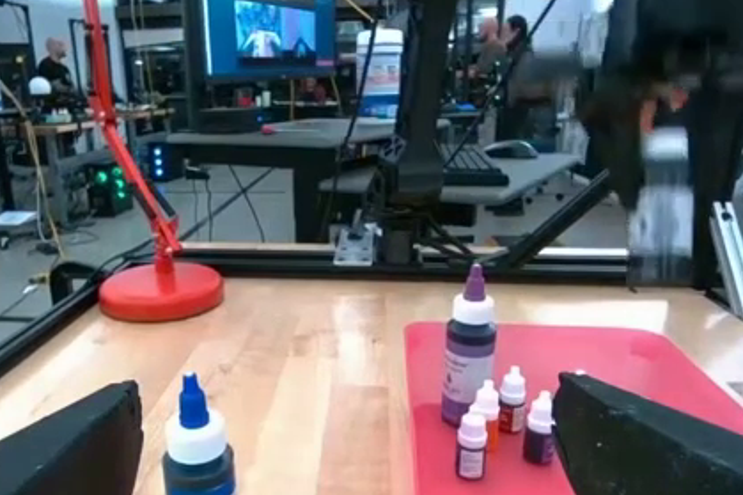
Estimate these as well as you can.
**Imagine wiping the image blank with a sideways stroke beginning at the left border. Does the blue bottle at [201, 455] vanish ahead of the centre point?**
yes

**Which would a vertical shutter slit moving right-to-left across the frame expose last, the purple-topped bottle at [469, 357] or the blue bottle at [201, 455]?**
the blue bottle

